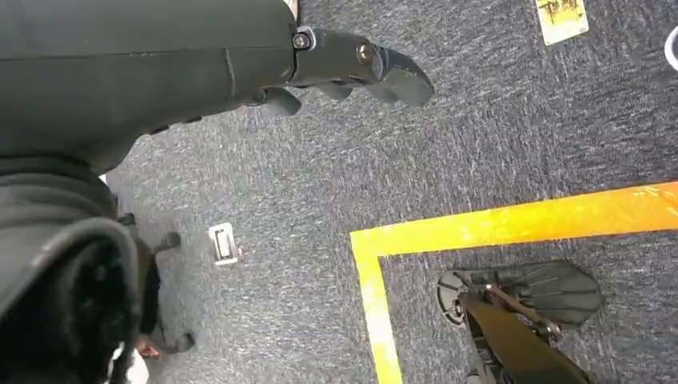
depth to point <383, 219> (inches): 27.8
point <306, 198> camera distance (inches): 32.3
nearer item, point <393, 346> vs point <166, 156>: point <393, 346>
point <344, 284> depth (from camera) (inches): 30.9
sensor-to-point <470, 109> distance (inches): 23.2
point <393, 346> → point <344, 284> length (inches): 6.6
